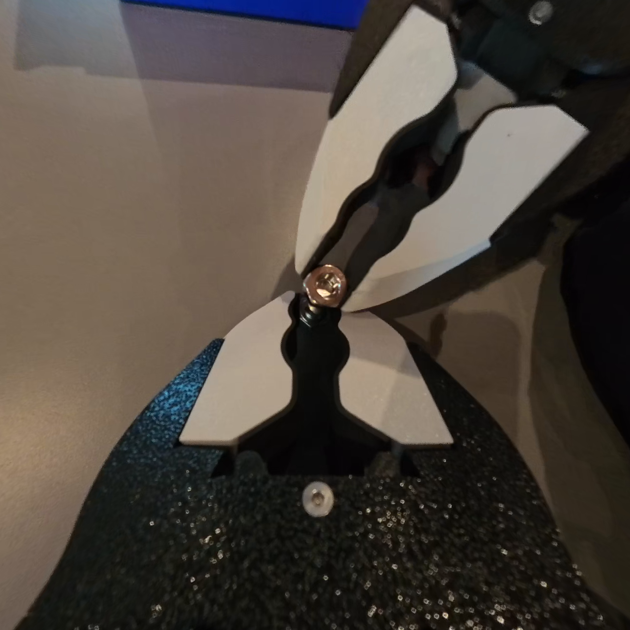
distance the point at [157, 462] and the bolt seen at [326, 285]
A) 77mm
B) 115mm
A) 77mm
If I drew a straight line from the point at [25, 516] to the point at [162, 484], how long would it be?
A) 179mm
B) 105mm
B) 105mm
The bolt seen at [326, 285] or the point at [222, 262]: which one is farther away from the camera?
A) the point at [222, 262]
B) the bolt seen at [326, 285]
A) the point at [222, 262]
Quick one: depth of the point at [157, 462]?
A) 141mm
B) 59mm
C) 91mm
B) 59mm
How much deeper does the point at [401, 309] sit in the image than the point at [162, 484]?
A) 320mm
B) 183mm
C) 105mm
C) 105mm
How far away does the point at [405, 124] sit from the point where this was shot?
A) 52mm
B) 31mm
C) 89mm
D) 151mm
C) 89mm
